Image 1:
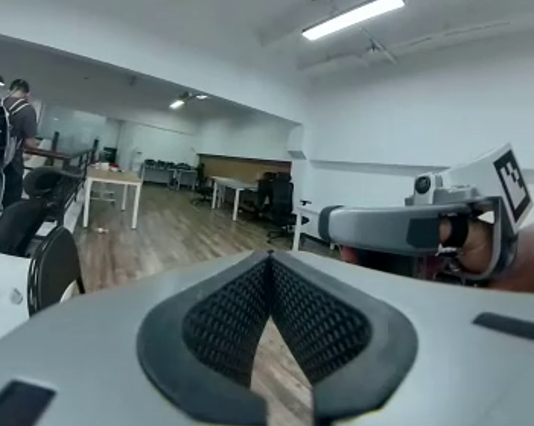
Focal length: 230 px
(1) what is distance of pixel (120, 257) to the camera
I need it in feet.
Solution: 7.8 ft.
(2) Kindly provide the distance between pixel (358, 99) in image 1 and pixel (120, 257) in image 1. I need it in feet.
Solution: 12.9 ft.
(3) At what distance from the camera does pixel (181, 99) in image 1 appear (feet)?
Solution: 18.0 ft.
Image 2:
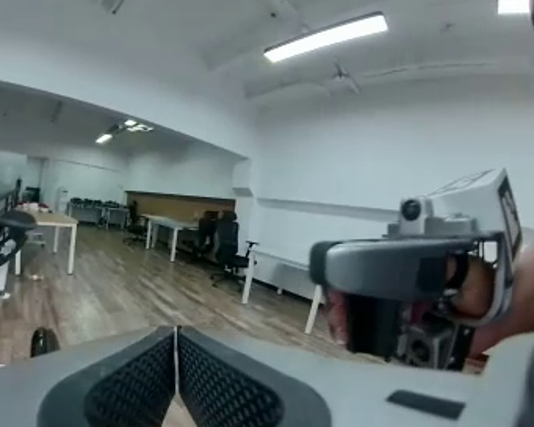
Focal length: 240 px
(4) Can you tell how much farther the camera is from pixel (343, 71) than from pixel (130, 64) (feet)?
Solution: 1.9 ft.
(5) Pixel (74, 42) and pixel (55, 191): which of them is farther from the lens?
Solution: Pixel (55, 191).
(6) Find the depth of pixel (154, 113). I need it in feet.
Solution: 8.2 ft.
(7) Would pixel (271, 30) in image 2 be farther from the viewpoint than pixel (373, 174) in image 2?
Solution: No.
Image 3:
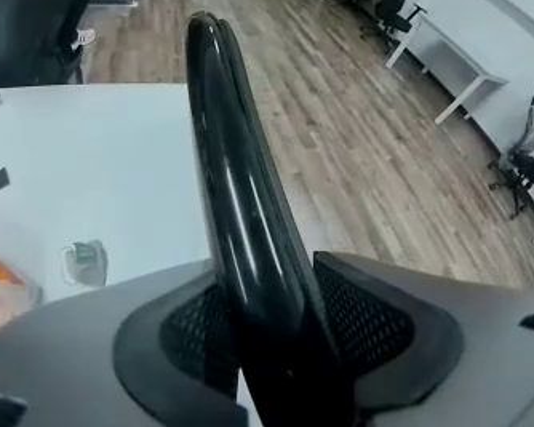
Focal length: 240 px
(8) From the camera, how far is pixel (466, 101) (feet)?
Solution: 7.3 ft.
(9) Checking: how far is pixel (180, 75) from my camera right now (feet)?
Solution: 4.3 ft.
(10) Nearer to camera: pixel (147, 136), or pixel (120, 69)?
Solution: Pixel (147, 136).
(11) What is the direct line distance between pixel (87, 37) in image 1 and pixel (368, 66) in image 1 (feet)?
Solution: 13.2 ft.
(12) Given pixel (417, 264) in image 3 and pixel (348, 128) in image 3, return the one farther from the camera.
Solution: Pixel (348, 128) in image 3.
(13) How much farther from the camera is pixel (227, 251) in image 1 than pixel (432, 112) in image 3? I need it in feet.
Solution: 3.9 ft.
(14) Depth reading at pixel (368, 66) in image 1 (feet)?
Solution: 9.7 ft.
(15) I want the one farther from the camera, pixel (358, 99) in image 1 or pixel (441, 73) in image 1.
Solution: Pixel (358, 99) in image 1.
